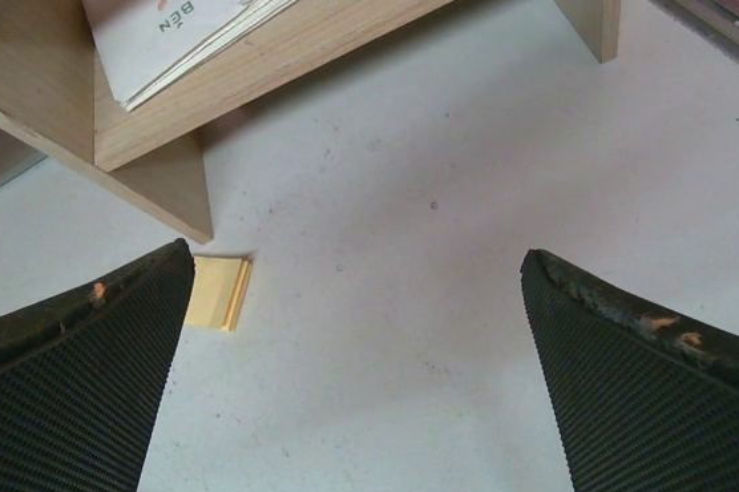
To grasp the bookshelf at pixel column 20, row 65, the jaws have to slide left.
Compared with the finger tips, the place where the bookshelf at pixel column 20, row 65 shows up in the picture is higher.
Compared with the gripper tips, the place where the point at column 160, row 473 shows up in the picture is lower.
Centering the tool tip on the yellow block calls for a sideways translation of 10.3 cm left.
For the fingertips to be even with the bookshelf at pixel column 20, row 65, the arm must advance 15.4 cm.
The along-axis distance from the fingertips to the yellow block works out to 11.5 cm.
